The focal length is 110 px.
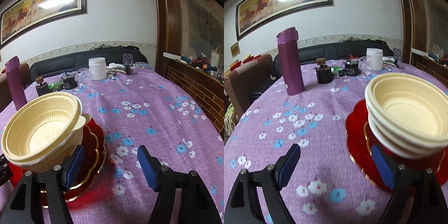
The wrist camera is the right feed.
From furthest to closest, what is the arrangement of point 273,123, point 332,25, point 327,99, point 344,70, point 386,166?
point 332,25, point 344,70, point 327,99, point 273,123, point 386,166

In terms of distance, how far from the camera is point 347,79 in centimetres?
39.4

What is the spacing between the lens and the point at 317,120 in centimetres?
23.0

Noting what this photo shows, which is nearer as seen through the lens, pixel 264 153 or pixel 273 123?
pixel 264 153

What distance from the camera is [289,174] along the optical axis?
0.241 feet

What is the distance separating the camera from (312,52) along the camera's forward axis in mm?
1293

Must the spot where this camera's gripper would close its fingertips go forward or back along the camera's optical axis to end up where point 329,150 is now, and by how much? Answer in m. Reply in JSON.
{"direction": "forward", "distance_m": 0.041}

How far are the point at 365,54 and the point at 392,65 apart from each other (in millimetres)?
949

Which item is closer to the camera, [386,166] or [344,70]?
[386,166]

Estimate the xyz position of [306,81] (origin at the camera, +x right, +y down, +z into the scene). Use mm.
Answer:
(-123, -125, 411)

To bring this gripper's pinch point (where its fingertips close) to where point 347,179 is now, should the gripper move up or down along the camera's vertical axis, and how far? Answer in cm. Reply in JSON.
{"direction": "down", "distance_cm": 5.6}

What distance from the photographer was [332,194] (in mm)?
111

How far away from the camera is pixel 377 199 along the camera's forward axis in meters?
0.097

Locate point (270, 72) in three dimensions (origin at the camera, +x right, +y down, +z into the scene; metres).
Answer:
(-1.075, -0.666, 1.431)

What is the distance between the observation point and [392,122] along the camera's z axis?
0.276 ft

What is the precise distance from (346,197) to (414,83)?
21.5cm

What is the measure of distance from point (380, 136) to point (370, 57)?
0.453 meters

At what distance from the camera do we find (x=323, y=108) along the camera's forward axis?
0.841 feet

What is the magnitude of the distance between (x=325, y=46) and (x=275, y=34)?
0.940 meters

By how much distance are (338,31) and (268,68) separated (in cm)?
124.9

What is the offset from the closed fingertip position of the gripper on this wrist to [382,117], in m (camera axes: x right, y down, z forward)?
(0.044, -0.035, -0.036)

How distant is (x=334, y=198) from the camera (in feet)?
0.349

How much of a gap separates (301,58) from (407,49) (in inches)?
64.35

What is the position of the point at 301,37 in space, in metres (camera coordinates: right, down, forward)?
(-0.540, -1.190, 1.315)

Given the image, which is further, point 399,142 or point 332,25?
point 332,25

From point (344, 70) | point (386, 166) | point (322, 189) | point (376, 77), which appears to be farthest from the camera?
point (344, 70)

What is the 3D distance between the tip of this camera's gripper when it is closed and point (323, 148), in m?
0.055
